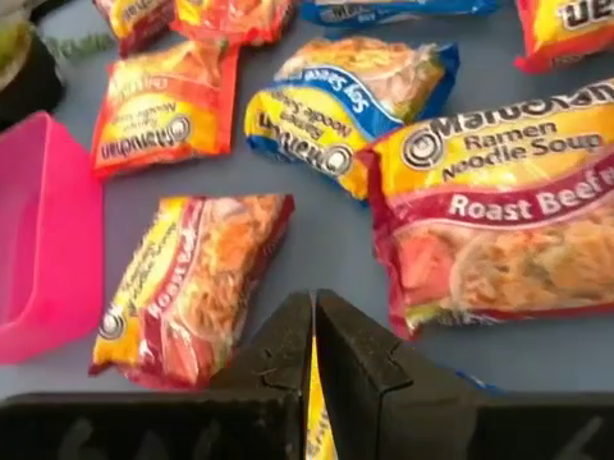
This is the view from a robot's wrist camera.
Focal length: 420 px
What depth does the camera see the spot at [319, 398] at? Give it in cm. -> 20.2
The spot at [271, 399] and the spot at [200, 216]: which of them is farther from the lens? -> spot at [200, 216]
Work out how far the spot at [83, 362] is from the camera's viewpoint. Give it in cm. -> 29.2
